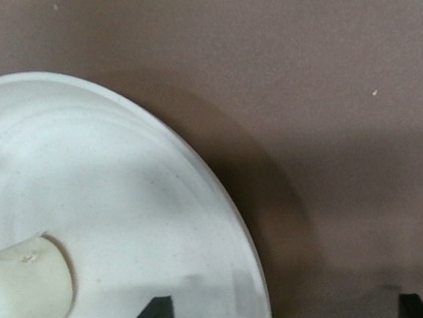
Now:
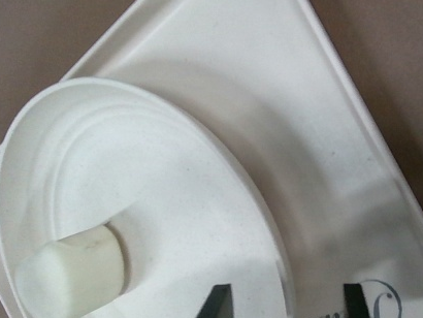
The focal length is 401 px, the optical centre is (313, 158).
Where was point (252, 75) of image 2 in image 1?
out of view
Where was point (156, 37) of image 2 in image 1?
out of view
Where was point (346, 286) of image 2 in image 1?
on the gripper
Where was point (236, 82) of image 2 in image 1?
out of view
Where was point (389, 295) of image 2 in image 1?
out of view
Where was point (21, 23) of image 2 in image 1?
out of view
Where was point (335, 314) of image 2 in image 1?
out of view
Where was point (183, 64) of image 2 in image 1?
out of view
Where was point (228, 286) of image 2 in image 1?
on the gripper
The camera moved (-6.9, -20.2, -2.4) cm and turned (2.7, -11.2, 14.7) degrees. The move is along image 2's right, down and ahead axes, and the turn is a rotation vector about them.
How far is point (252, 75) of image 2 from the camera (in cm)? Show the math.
Match in image 1: out of view, so can't triangulate
Depth: about 17.4 cm
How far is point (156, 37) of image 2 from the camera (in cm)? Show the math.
Match in image 1: out of view, so can't triangulate
Depth: about 18.9 cm
